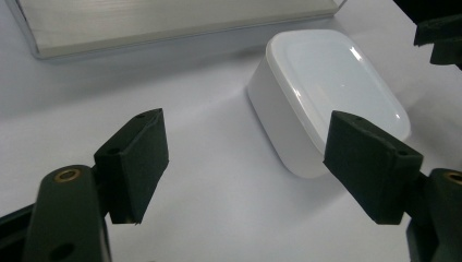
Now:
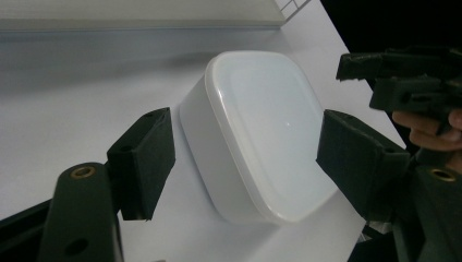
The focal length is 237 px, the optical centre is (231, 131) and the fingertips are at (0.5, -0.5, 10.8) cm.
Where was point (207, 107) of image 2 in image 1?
[270, 78]
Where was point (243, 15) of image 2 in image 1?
[295, 9]
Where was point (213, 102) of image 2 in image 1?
[275, 72]
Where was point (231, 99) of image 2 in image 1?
[289, 67]
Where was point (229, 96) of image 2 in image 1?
[287, 65]
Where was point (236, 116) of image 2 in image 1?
[295, 80]
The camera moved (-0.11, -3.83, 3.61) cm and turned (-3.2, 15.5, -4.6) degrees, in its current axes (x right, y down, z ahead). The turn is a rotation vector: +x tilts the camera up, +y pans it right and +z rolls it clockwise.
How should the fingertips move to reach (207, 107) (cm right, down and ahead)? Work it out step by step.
Same point in image 1: (270, 78)
Lens distortion: small
Corrected for the turn = (270, 78) rotated by (3.2, -15.5, 4.6) degrees = (210, 65)
Disparity in y = 65 - 107 = -42 px
Pixels from centre = 65 - 131 = -66 px
Depth = (focal length · move down - pixels from centre · move ahead) / disparity = (237 · (-3.83) - (-66) · 3.61) / (-42) = (-907.71 - (-238.26)) / (-42) = -669.45 / (-42) = 15.9 cm
Right of the camera = (x - centre x) · depth / focal length = (207 - 231) · 15.9 / 237 = -1.6 cm
Down from the camera = (y - centre y) · depth / focal length = (107 - 131) · 15.9 / 237 = -1.6 cm
From the fingertips = (right, down, depth) - fingertips = (-1.6, -1.6, 15.9) - (0.5, -0.5, 10.8) = (-2.1, -1.1, 5.1) cm
Would closing now pinch that exact spot? no
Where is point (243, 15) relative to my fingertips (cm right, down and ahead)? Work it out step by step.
Same point in image 1: (295, 9)
Lens distortion: small
Corrected for the turn = (295, 9) rotated by (3.2, -15.5, 4.6) degrees = (240, 0)
Disparity in y = 0 - 15 = -15 px
Pixels from centre = 0 - 131 = -131 px
Depth = (focal length · move down - pixels from centre · move ahead) / disparity = (237 · (-3.83) - (-131) · 3.61) / (-15) = (-907.71 - (-472.91)) / (-15) = -434.8 / (-15) = 29.0 cm
Right of the camera = (x - centre x) · depth / focal length = (243 - 231) · 29.0 / 237 = 1.5 cm
Down from the camera = (y - centre y) · depth / focal length = (15 - 131) · 29.0 / 237 = -14.2 cm
From the fingertips = (right, down, depth) - fingertips = (1.5, -14.2, 29.0) - (0.5, -0.5, 10.8) = (1.0, -13.7, 18.2) cm
Would closing now pinch that exact spot? no
